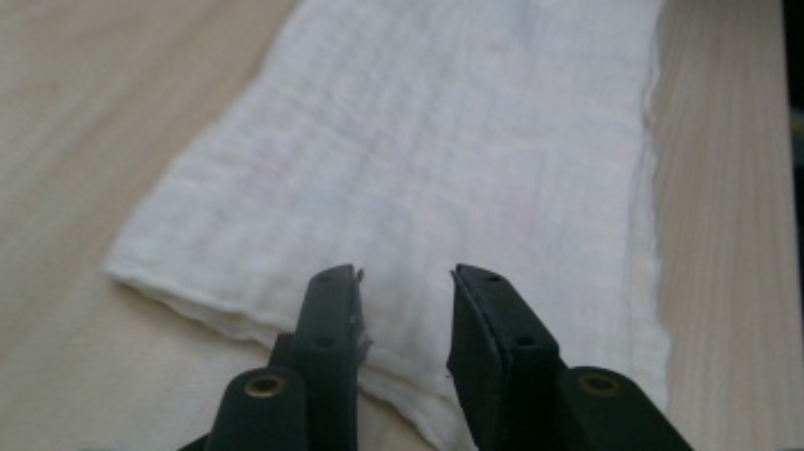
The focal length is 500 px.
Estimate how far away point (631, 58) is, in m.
0.216
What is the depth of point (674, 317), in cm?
15.1
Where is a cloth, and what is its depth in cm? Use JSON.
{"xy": [429, 143], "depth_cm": 16.7}
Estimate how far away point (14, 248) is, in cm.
12.3
